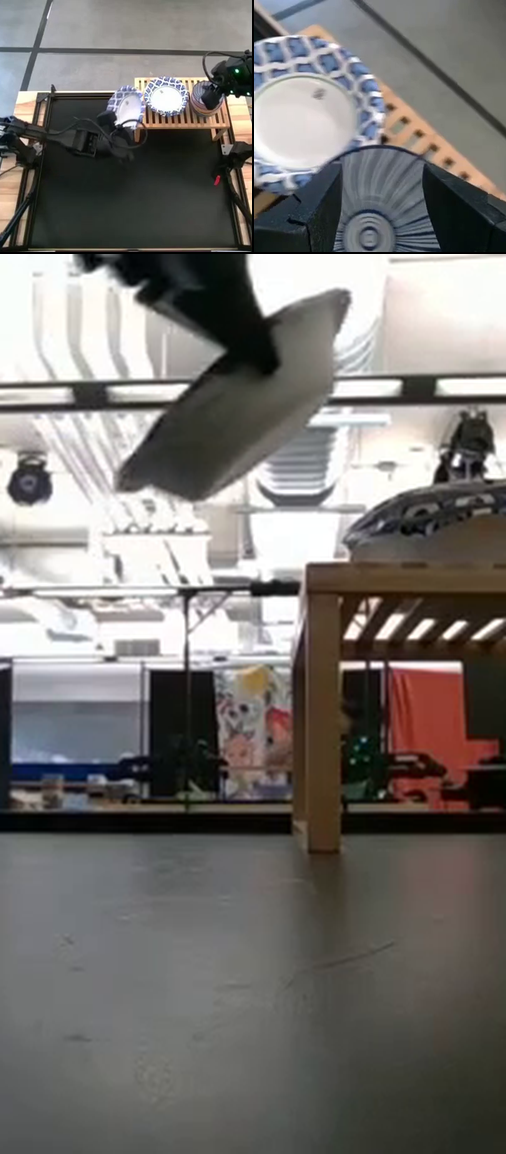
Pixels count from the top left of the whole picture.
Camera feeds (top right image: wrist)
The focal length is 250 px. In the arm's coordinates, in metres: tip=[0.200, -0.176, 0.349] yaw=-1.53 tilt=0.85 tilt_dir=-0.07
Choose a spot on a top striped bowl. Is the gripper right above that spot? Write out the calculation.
Top striped bowl: pixel (371, 226)
Spot straight below the gripper: (366, 212)
Error right in the image ≈ 0.005 m
Error up in the image ≈ -0.008 m
Image right, in the arm's axes = (cos(yaw), sin(yaw)) = (cos(-1.53), sin(-1.53)) = (0.041, -0.999)
Image up, in the arm's axes = (-sin(yaw), cos(yaw)) = (0.999, 0.041)
Move = error right · image right + error up · image up = 0.005 · (0.041, -0.999) + (-0.008) · (0.999, 0.041) = (-0.008, -0.005) m
New position = tip + move = (0.200, -0.176) + (-0.008, -0.005) = (0.192, -0.181) m
Distance to move = √((-0.008)² + (-0.005)²) = 0.009 m
Lined up (within 0.02 m)? 0.009 < 0.02, so yes
